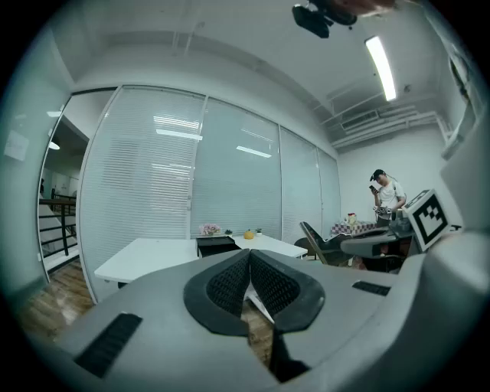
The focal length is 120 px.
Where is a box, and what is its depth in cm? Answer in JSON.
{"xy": [217, 246], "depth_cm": 66.1}
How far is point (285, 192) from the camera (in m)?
1.464
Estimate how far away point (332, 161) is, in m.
2.352
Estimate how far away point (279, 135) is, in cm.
153.6
